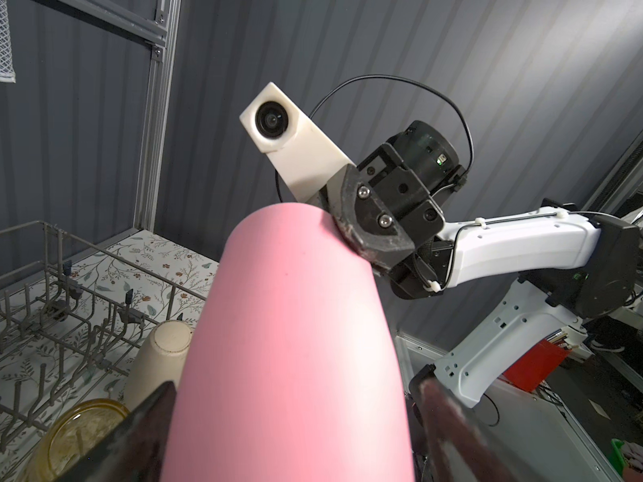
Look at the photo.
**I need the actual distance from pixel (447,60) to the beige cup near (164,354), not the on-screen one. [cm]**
69.0 cm

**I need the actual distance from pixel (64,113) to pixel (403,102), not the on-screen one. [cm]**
65.6 cm

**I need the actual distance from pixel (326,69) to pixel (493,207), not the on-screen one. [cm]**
48.1 cm

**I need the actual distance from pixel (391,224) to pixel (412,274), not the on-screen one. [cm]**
11.1 cm

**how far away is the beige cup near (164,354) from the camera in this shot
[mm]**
302 mm

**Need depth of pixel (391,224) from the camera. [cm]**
17.2 cm

